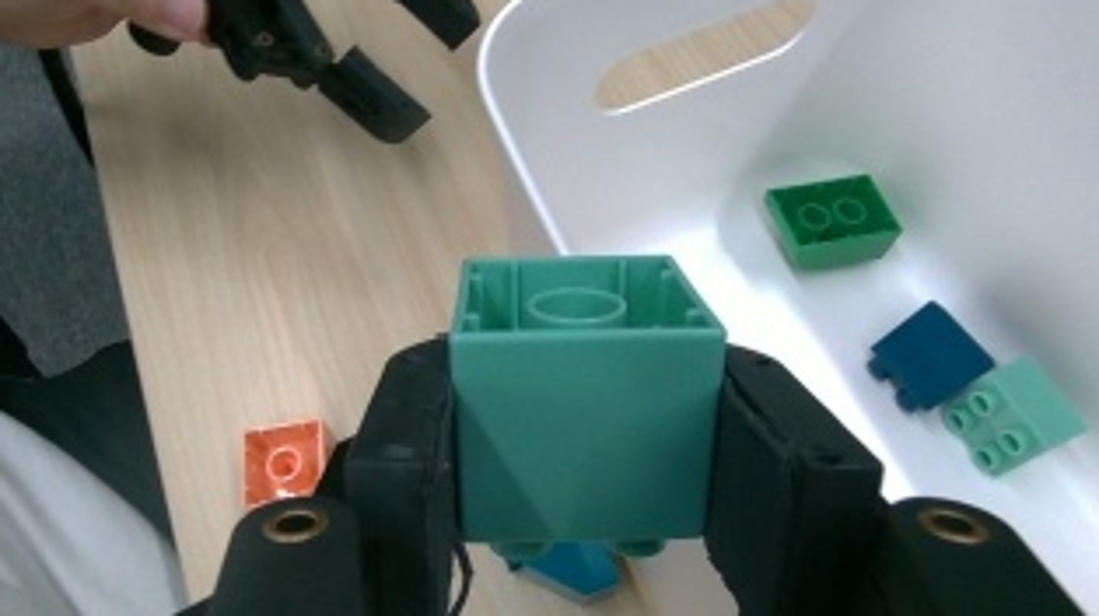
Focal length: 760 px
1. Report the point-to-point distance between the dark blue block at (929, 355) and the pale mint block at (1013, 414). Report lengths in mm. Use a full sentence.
Taking depth into account, the dark blue block at (929, 355) and the pale mint block at (1013, 414) are 35 millimetres apart.
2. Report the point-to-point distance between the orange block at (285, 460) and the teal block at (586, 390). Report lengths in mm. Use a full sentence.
Taking depth into account, the orange block at (285, 460) and the teal block at (586, 390) are 226 millimetres apart.
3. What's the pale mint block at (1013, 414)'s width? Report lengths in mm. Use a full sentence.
The span of the pale mint block at (1013, 414) from edge to edge is 36 millimetres.
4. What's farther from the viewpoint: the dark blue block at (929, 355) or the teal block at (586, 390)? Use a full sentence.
Of the dark blue block at (929, 355) and the teal block at (586, 390), the more distant from the viewpoint is the dark blue block.
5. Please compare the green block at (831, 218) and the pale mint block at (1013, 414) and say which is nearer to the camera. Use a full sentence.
Between the green block at (831, 218) and the pale mint block at (1013, 414), the one more in the foreground is the pale mint block.
